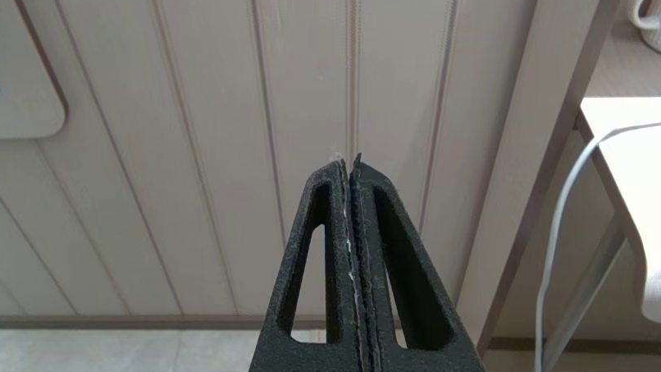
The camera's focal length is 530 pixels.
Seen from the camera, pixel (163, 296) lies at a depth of 105 cm.
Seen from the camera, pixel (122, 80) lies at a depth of 70 cm.
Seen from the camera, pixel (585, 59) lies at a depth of 48 cm.
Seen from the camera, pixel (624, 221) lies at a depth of 44 cm.
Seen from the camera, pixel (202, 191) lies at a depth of 85 cm.
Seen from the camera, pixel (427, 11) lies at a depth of 65 cm.
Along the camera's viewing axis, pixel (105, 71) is 69 cm out.
